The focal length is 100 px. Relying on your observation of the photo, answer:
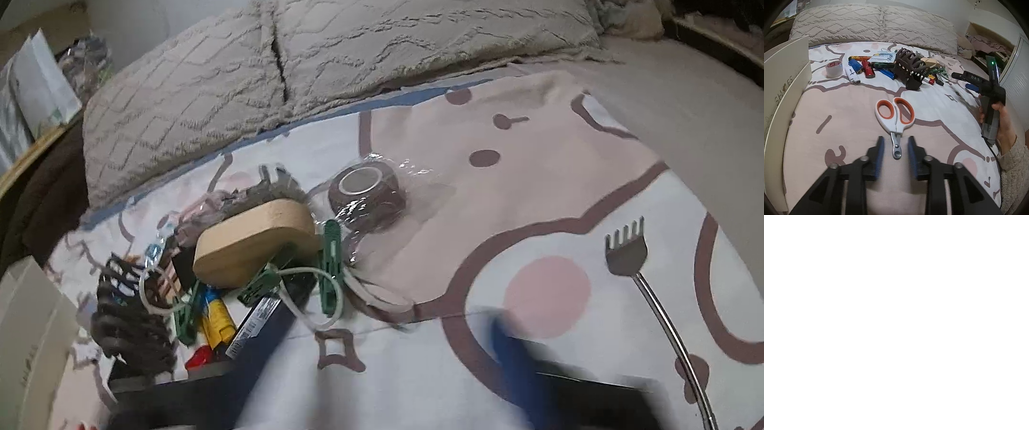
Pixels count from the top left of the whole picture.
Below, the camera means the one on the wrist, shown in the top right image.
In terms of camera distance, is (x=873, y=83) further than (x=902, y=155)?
Yes

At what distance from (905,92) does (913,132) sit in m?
0.09

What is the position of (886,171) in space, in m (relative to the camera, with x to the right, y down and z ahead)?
(-0.009, 0.065, 0.102)

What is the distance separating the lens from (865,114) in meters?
0.15

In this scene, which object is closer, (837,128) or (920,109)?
(837,128)

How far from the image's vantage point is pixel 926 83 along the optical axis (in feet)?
0.78

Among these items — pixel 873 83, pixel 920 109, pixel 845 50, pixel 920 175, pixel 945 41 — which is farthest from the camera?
pixel 945 41

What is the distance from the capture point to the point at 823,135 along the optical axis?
0.356 feet

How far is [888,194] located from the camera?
0.277 feet

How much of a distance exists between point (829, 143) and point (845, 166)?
0.179 feet

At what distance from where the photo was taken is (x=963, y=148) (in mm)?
134

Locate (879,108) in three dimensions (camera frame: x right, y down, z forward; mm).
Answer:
(-24, -7, 156)

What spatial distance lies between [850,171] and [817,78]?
238 millimetres

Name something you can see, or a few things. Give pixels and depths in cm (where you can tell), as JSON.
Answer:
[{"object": "white shoe box", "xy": [785, 82]}, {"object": "tape roll", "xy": [833, 68], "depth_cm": 18.1}]

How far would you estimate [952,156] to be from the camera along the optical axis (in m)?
0.12

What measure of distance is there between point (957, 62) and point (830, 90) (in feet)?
1.95

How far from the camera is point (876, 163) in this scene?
0.253ft

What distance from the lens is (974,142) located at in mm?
148
